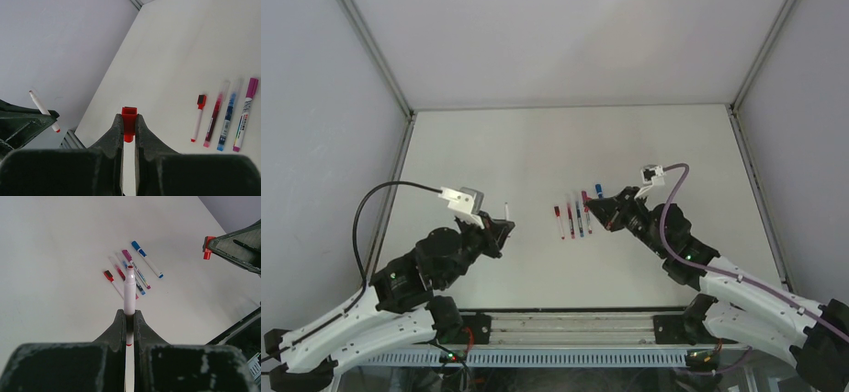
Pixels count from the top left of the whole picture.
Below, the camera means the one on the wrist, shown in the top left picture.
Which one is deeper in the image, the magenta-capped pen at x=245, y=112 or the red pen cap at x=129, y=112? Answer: The magenta-capped pen.
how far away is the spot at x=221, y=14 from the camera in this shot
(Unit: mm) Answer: 422 mm.
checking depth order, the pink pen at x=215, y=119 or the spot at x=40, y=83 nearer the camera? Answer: The pink pen at x=215, y=119.
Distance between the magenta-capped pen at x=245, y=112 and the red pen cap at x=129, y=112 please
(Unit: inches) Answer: 9.8 in.
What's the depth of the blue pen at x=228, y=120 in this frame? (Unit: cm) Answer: 29.6 cm.
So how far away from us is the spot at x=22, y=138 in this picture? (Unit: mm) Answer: 265 mm.
